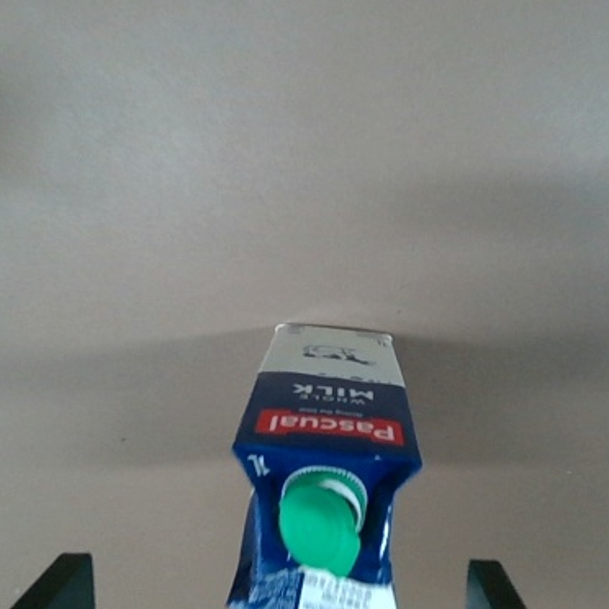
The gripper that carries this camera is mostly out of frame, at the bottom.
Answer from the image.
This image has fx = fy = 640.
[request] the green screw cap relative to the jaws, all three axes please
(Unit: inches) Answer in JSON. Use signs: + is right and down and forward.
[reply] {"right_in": 0.5, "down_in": -0.3, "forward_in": 2.1}
